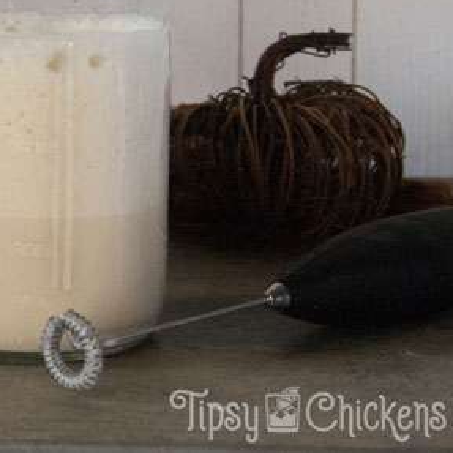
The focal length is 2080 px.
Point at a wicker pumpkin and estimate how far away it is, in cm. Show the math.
Pixel: (286, 153)
Edge pixels: (171, 171), (403, 134)
Size in pixels = √((403 - 171)² + (171 - 134)²) = 235 px
True size ≈ 8.8 cm
Distance = focal length × true size / size in pixels = 2080 × 8.8 / 235 = 77.9 cm
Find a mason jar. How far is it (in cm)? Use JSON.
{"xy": [24, 74], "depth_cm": 64.2}
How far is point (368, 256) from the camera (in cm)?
66.5
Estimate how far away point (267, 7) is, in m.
0.902
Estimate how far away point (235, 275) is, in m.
0.741
